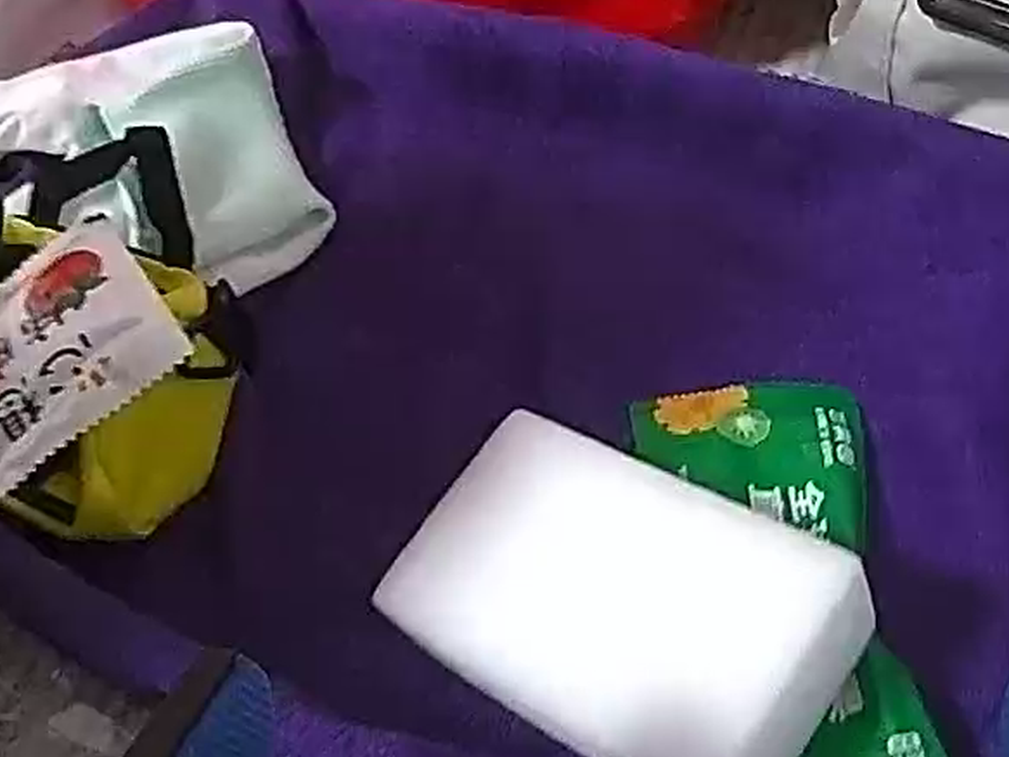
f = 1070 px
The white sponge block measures 5.1 cm across.
